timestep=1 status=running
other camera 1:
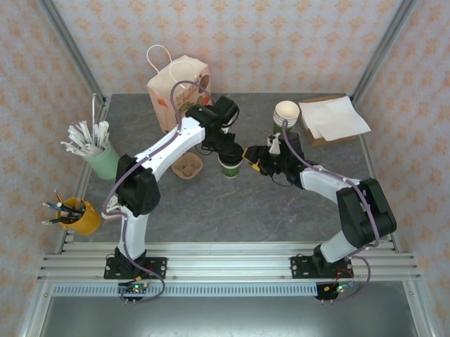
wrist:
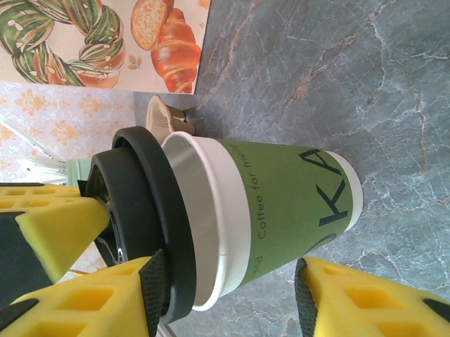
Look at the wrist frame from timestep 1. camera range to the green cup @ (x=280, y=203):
12.3 cm
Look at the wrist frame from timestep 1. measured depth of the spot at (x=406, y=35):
14.3 cm
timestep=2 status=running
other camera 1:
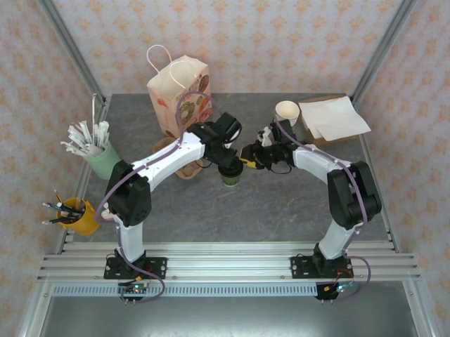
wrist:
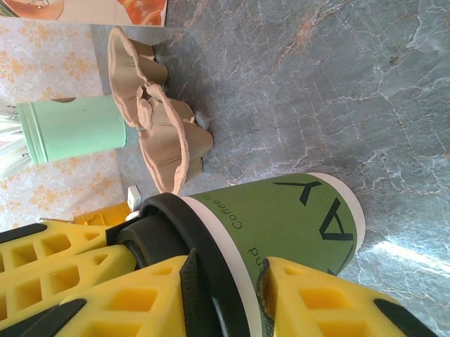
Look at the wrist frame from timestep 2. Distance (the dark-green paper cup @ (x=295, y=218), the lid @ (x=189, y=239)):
5.0 cm
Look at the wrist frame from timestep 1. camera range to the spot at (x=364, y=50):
16.4 cm
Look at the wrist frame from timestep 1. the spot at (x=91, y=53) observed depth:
28.6 cm
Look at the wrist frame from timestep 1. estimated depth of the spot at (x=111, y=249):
13.7 cm
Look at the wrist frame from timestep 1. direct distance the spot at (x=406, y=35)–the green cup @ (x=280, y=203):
11.3 cm
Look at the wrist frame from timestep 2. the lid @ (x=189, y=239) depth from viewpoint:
9.7 cm
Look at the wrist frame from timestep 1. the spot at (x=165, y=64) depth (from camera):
33.2 cm
